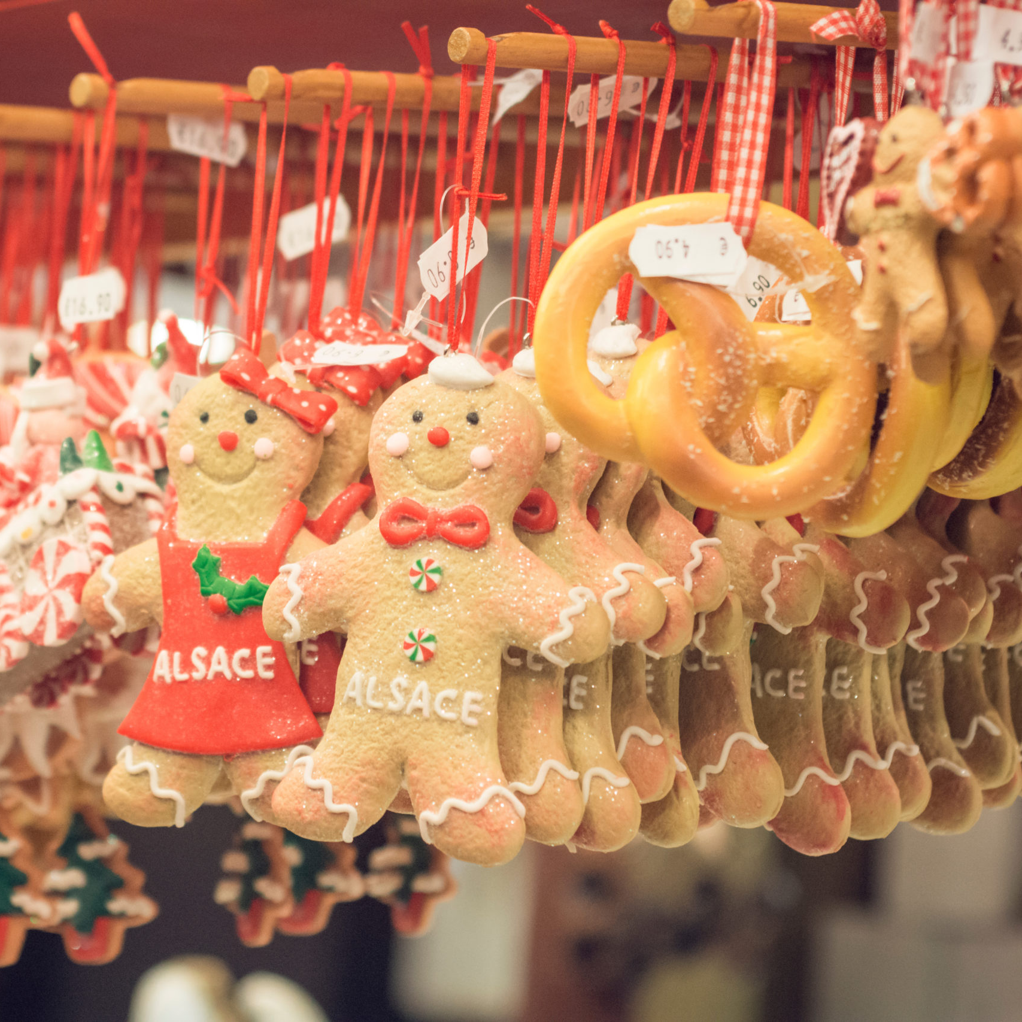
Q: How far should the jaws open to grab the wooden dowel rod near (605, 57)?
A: 0.8 centimeters
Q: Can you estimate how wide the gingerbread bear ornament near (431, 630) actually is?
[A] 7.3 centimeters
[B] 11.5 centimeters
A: A
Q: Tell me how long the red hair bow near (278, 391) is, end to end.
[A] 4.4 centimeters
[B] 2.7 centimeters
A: B
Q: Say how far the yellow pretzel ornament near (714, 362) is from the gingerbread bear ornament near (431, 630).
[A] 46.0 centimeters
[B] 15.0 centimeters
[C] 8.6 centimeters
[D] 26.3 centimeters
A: C
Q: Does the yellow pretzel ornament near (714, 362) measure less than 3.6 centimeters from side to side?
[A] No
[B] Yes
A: A
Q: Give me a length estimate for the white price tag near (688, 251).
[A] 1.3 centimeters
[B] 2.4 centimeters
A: B
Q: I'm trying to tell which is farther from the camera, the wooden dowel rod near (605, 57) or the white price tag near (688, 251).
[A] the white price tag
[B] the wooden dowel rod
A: B
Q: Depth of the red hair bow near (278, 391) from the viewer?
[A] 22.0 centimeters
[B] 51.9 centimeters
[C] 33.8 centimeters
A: B
